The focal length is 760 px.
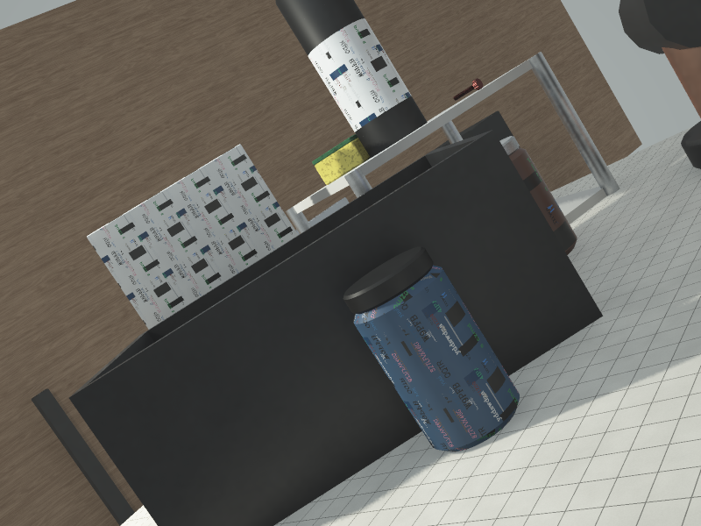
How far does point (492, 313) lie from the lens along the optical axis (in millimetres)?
589

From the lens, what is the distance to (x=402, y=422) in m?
0.59

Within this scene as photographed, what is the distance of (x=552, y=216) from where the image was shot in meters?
0.80

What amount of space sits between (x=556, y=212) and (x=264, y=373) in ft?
1.29

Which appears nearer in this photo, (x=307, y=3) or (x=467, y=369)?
(x=467, y=369)

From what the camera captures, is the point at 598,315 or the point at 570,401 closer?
the point at 570,401

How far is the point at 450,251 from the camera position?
58.3 cm

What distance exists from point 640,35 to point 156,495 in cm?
66.3

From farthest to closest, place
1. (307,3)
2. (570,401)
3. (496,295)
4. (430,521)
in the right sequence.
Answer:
(307,3)
(496,295)
(570,401)
(430,521)

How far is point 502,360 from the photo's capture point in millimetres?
593

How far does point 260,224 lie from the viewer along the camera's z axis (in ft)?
3.00

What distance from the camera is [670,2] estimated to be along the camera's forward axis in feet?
2.42

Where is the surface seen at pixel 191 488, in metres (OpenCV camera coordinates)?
(-0.123, 0.174, 0.585)

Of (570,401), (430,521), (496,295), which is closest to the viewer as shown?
(430,521)

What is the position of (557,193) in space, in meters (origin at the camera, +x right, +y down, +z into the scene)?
(0.316, -0.106, 1.155)

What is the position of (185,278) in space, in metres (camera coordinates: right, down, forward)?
(-0.194, 0.018, 0.892)

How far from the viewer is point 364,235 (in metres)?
0.58

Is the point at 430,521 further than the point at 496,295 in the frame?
No

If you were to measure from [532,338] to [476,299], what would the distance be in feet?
0.18

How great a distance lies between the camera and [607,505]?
36.9cm

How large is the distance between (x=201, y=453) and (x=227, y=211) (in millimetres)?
384

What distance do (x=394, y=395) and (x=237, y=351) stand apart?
0.13 m

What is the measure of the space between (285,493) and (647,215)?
1.514 feet
